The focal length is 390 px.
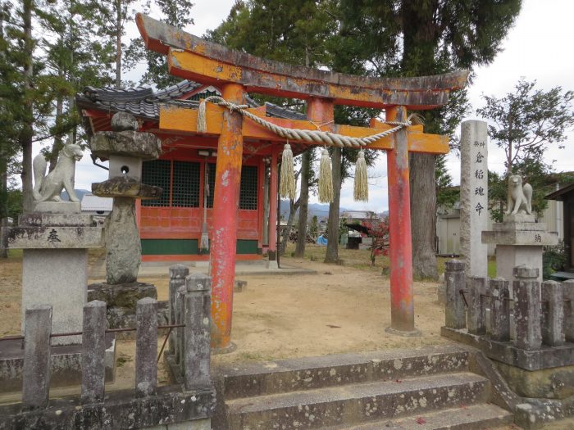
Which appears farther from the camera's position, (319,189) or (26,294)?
(319,189)

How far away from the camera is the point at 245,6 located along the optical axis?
17547mm

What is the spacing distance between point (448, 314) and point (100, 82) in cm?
1543

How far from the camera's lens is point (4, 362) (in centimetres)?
318

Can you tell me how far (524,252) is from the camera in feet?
19.0

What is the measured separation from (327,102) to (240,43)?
502 inches

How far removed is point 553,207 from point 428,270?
1257 centimetres

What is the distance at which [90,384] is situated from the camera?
8.73 feet

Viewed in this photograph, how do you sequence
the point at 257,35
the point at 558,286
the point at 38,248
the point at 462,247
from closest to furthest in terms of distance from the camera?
the point at 38,248, the point at 558,286, the point at 462,247, the point at 257,35

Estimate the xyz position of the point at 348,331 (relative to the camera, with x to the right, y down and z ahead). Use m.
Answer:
(0.83, 1.56, 5.18)

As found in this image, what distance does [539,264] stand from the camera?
19.5 ft

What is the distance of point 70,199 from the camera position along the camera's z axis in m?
3.83

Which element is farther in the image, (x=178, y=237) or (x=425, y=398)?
(x=178, y=237)

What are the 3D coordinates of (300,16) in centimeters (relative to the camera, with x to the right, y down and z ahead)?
(53, -780, 1518)

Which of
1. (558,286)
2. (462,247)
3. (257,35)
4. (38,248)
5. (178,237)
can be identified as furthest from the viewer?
(257,35)

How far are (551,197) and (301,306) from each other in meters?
9.01

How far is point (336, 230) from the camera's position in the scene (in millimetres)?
15844

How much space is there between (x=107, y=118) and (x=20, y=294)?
4.48 meters

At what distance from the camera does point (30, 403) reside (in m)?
2.55

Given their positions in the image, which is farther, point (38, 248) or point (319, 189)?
point (319, 189)

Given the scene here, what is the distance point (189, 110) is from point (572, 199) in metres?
11.4

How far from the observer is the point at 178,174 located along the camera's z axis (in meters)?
11.6

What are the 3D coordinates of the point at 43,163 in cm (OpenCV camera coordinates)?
(-243, -51, 384)
